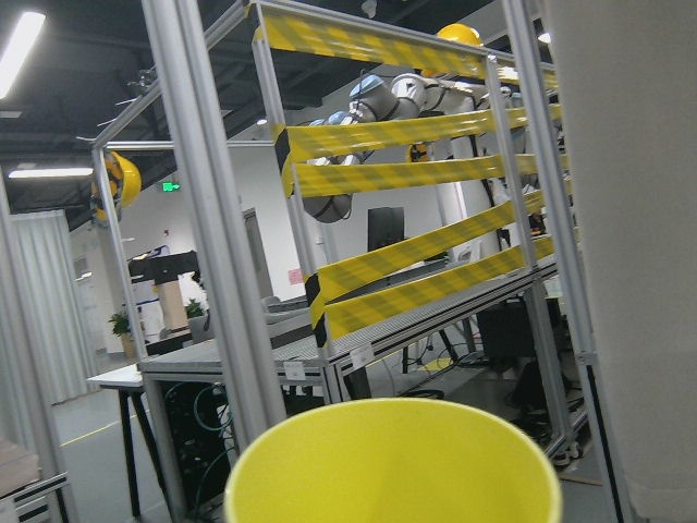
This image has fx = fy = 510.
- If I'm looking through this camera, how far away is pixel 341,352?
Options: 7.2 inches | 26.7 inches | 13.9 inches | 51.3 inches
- 51.3 inches
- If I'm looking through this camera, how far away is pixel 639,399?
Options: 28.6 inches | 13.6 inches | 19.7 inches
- 28.6 inches
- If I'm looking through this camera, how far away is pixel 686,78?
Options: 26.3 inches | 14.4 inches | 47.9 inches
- 26.3 inches
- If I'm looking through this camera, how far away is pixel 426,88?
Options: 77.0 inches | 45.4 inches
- 77.0 inches
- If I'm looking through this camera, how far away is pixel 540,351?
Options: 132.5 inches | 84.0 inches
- 84.0 inches
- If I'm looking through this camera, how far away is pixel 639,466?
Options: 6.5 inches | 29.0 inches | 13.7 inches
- 29.0 inches
